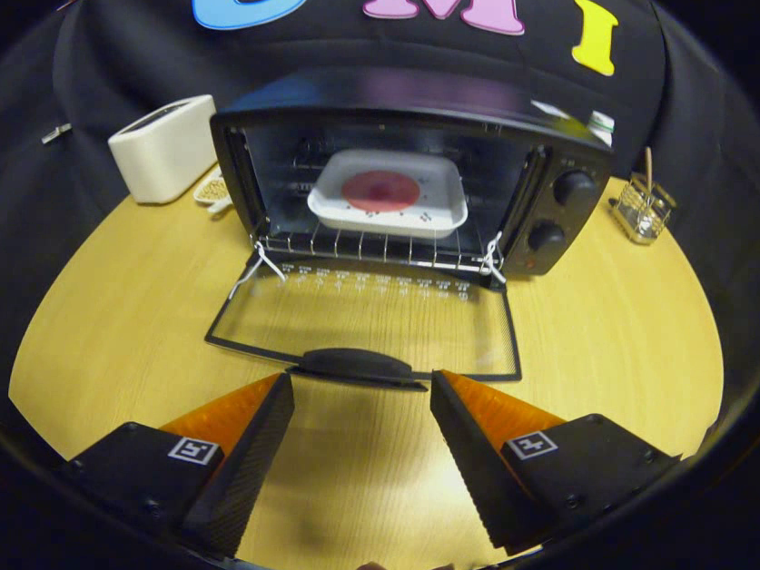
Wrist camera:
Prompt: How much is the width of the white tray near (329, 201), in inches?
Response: About 5.7 inches, judging by the image.

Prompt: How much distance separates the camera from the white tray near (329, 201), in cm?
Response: Somewhere near 26.5 centimeters.

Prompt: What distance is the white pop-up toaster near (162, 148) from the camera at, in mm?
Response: 341 millimeters from the camera.

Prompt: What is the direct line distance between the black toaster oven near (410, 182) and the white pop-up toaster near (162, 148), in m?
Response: Straight line: 0.365 meters.

